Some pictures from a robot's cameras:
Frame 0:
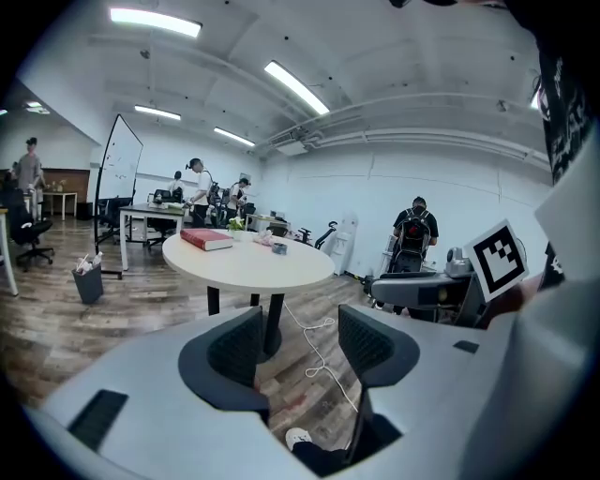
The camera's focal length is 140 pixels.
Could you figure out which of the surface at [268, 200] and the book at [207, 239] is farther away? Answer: The surface at [268, 200] is the more distant one.
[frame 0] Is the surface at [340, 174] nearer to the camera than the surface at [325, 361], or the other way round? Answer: Should be the surface at [325, 361].
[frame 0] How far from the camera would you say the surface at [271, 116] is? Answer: I'd say 3.08 meters.
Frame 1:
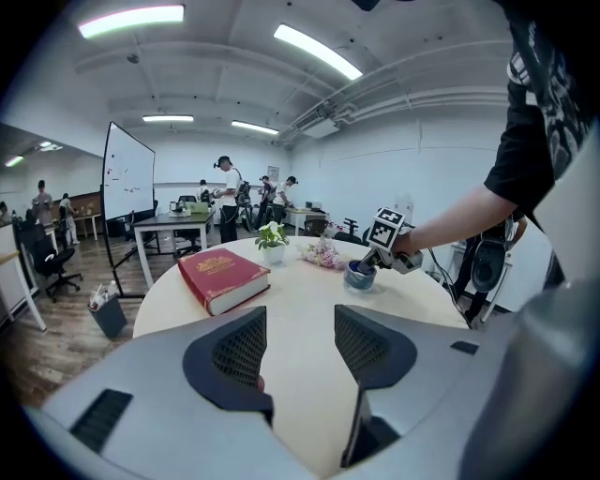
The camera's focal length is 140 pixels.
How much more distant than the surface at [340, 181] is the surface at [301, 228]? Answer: It's 1.16 meters deeper.
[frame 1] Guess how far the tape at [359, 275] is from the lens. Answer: Somewhere near 0.37 meters.
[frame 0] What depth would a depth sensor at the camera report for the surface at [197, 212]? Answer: I'd estimate 2.14 meters.
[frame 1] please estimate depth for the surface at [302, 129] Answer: Estimated at 3.26 meters.
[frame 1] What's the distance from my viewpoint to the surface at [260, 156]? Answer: 4.61 meters, roughly.
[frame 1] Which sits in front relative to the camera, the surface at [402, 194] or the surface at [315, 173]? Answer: the surface at [402, 194]
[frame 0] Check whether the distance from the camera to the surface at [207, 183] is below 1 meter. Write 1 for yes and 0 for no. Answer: 0
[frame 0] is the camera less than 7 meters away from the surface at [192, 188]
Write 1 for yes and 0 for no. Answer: 1
